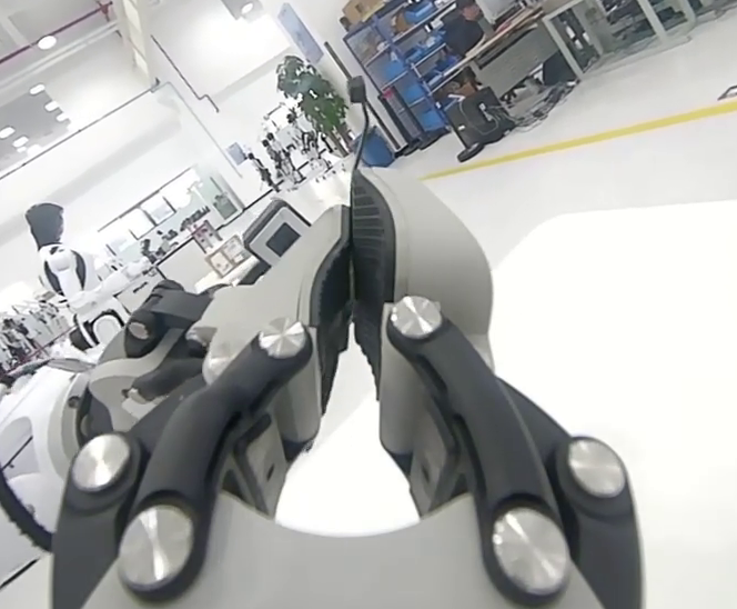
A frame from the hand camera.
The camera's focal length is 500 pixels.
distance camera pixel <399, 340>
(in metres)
0.09 metres.
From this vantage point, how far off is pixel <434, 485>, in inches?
4 inches.
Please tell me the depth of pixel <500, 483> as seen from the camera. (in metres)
0.07 metres.
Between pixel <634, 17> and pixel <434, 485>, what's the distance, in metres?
4.47 metres.
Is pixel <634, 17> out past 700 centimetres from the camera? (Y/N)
N.
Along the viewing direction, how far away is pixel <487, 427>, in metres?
0.08 metres.
